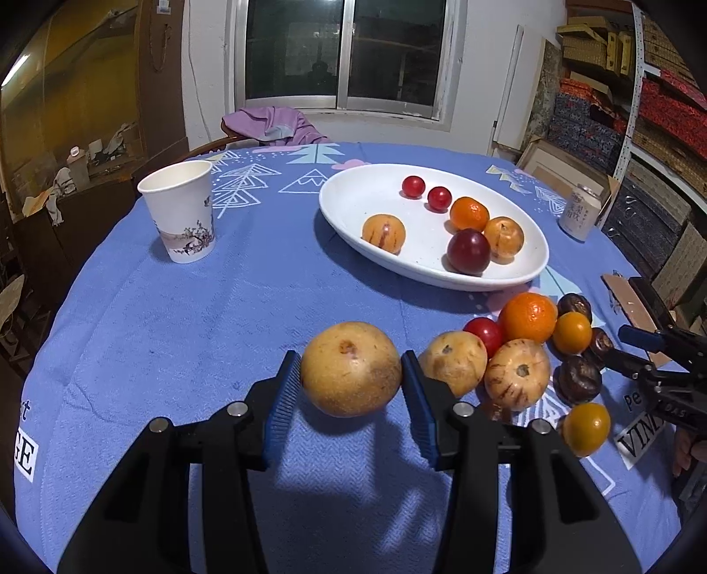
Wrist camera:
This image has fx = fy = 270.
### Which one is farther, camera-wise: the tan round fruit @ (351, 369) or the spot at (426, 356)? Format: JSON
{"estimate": "spot at (426, 356)"}

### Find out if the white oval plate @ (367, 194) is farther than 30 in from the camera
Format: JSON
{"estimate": false}

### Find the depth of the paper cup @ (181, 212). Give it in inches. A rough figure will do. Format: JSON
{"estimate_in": 7}

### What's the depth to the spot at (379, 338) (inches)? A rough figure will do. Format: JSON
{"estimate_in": 4}

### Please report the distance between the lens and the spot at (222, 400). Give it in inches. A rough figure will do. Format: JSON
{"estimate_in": 5}

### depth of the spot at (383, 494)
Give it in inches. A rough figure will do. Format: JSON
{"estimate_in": 4}

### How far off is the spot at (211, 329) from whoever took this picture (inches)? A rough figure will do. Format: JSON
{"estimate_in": 7}

